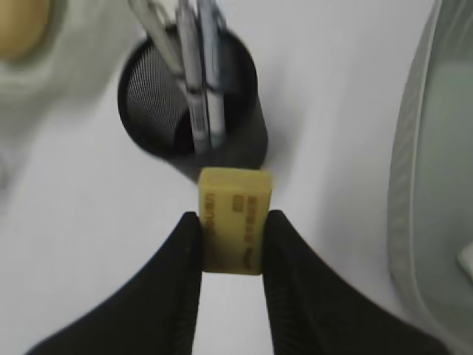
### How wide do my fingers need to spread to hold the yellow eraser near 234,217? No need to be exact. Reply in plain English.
The yellow eraser near 234,217 measures 0.02m across.

